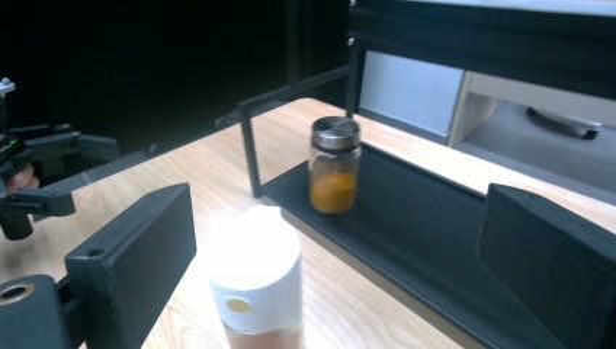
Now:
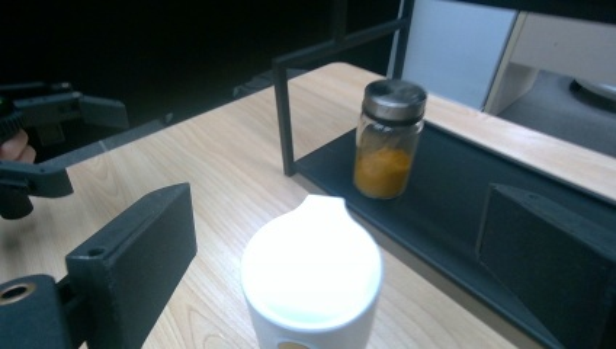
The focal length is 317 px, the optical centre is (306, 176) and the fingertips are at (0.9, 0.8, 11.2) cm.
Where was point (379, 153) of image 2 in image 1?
[331, 176]
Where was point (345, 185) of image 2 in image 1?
[303, 203]
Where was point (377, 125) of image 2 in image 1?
[323, 153]
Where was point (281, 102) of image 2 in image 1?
[247, 137]
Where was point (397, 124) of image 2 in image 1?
[339, 152]
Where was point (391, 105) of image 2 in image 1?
[332, 137]
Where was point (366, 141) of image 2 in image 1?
[318, 166]
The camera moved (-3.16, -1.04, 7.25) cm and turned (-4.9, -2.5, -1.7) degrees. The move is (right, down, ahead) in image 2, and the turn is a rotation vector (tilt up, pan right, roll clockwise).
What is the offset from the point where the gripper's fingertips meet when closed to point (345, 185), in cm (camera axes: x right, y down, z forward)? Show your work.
In image 1: (303, 203)
Lens distortion: small
Without the rotation = (303, 203) rotated by (4.9, 2.5, 1.7) degrees = (316, 176)
Disparity in x = 316 - 345 = -29 px
Pixels from centre = 316 - 306 = 10 px
Depth = (focal length * move right - pixels from centre * move ahead) / disparity = (317 * (-3.16) - 10 * 7.25) / (-29) = (-1001.72 - 72.5) / (-29) = -1074.22 / (-29) = 37.0 cm
Right of the camera = (x - centre x) * depth / focal length = (345 - 306) * 37.0 / 317 = 4.6 cm
Down from the camera = (y - centre y) * depth / focal length = (185 - 176) * 37.0 / 317 = 1.1 cm
From the fingertips = (right, down, depth) - fingertips = (4.6, 1.1, 37.0) - (0.9, 0.8, 11.2) = (3.7, 0.3, 25.8) cm
If I closed now, would that point be between the fingertips? no
